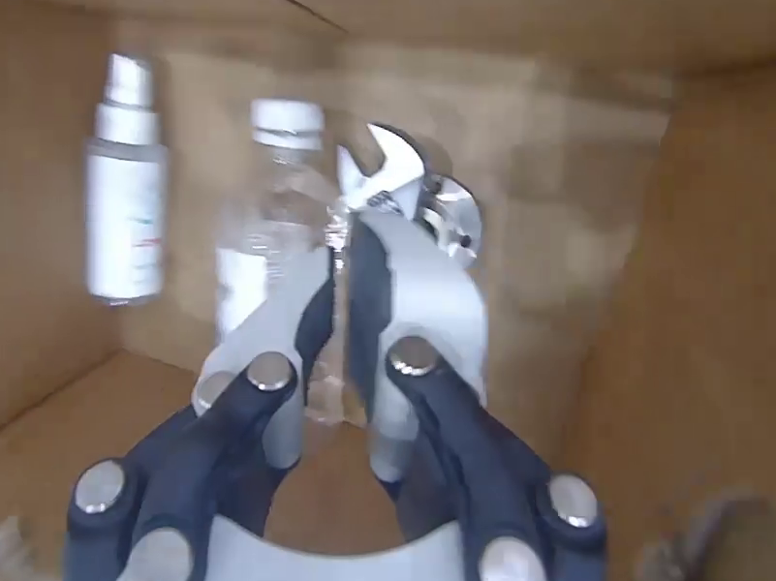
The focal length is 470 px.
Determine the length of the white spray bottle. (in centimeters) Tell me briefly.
Maybe 13.9 centimeters.
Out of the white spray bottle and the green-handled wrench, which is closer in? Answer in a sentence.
The green-handled wrench is nearer the lens.
